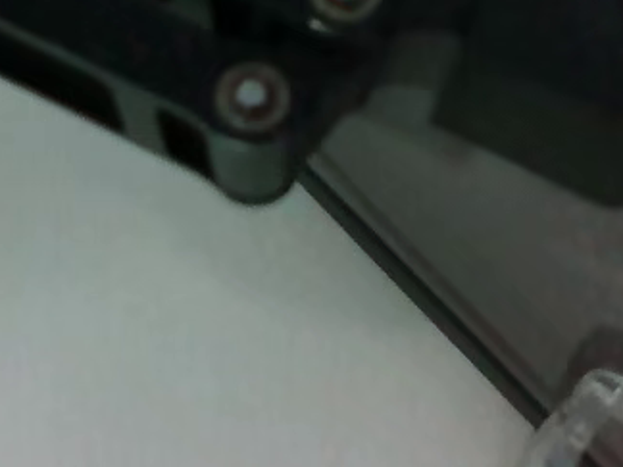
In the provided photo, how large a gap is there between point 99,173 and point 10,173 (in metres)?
0.02

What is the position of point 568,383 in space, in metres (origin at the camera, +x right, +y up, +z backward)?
(0.046, -0.027, -0.218)

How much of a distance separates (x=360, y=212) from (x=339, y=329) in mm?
23

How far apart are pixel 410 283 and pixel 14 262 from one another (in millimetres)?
80

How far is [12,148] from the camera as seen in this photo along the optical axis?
0.782 ft

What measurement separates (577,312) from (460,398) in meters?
0.03

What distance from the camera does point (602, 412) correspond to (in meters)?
0.22

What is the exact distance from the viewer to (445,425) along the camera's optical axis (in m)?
0.23

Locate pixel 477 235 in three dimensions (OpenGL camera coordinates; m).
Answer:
(0.031, 0.000, -0.223)

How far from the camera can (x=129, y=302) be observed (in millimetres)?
232

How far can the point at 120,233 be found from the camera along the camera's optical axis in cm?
23.5

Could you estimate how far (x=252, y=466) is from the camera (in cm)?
22.5

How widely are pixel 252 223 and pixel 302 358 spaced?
0.094 ft

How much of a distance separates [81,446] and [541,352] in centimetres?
8.9

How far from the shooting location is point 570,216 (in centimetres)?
22.1

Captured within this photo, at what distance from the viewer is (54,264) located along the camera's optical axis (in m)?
0.23

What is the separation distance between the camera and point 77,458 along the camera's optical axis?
0.23m

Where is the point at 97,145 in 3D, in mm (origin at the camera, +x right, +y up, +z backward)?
(-44, 18, -238)
